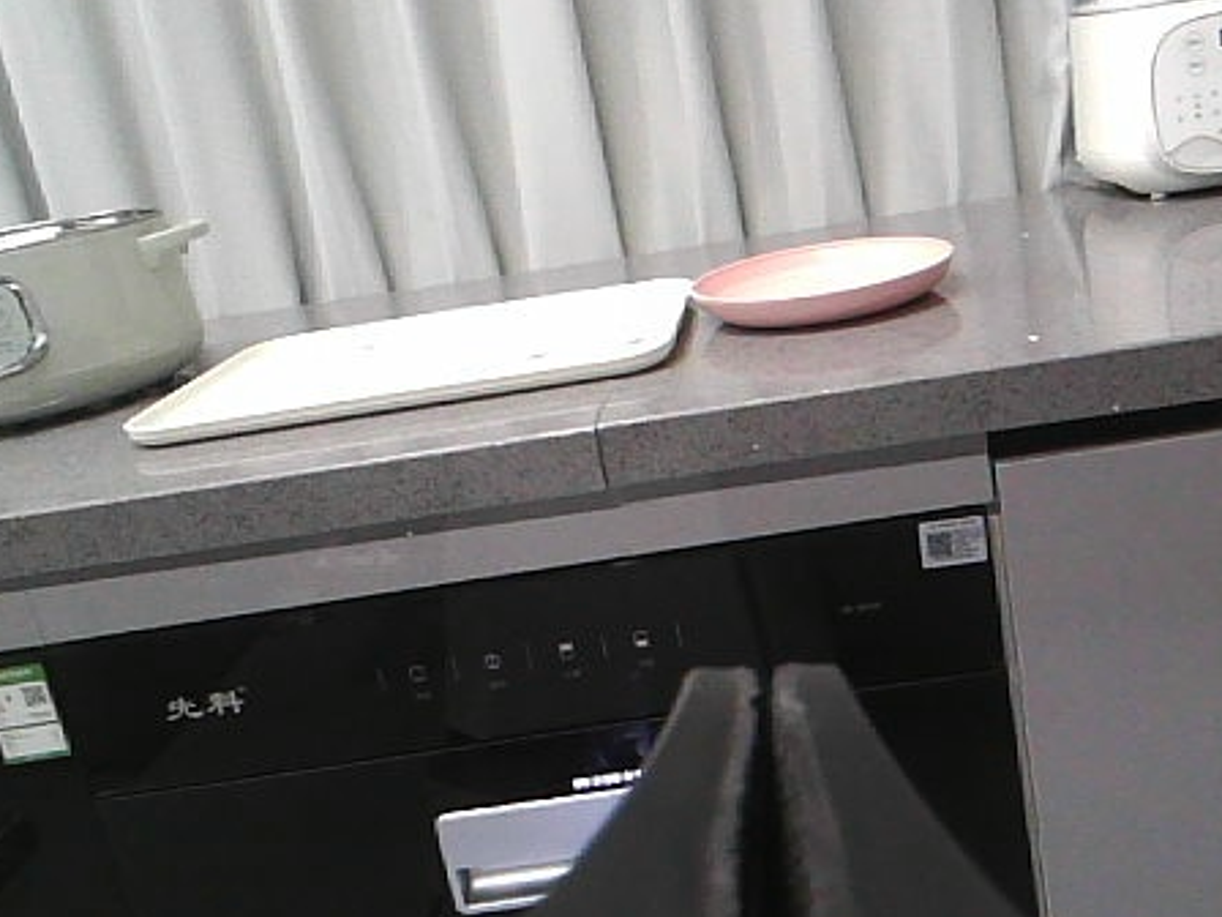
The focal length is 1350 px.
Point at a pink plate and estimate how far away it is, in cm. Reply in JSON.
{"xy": [841, 279], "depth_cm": 103.8}
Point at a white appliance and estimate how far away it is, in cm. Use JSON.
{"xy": [1198, 64], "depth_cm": 114.4}
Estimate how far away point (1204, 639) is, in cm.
84.3
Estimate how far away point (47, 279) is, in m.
1.00
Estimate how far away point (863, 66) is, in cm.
139.2
